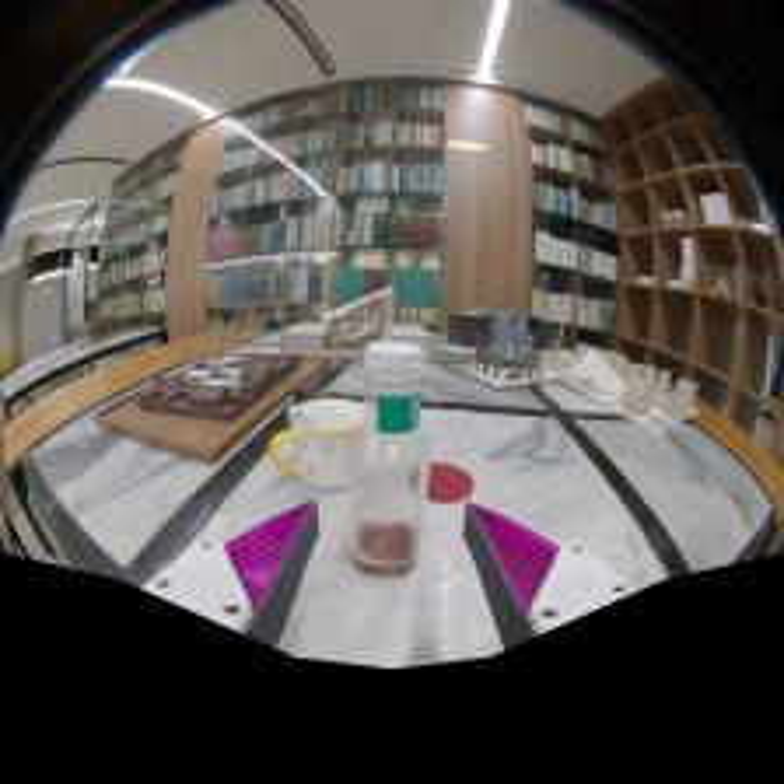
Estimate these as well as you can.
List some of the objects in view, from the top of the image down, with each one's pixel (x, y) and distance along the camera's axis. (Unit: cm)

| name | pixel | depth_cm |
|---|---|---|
| white architectural model | [344, 330] | 105.0 |
| dark brown architectural model | [208, 390] | 53.1 |
| white architectural model | [642, 393] | 67.8 |
| white yellow mug | [327, 432] | 33.7 |
| brown wooden board | [208, 442] | 41.3 |
| clear glass bottle | [390, 477] | 21.2 |
| red round coaster | [446, 484] | 39.7 |

